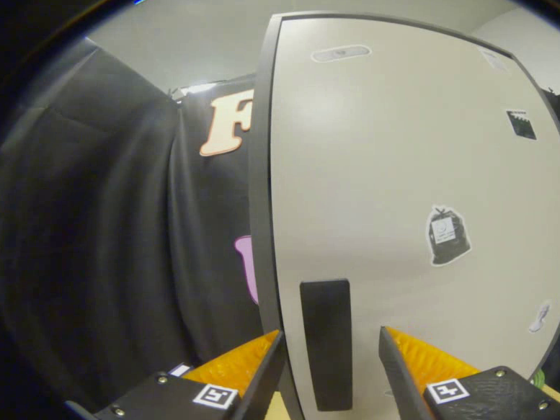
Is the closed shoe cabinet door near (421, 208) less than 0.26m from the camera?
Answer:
yes
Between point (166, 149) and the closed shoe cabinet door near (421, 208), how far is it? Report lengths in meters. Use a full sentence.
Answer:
Measured in 3D, the distance from the closed shoe cabinet door near (421, 208) to point (166, 149) is 0.875m.
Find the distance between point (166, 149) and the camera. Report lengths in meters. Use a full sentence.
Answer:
The distance between the lens and point (166, 149) is 0.787m.
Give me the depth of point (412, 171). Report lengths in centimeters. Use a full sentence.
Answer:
Along the camera's viewing axis, point (412, 171) is 13.8cm out.
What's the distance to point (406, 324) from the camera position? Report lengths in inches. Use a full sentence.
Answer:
The distance between the lens and point (406, 324) is 5.2in.
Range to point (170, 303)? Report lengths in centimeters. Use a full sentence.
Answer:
The estimated depth of point (170, 303) from the camera is 65.5cm.
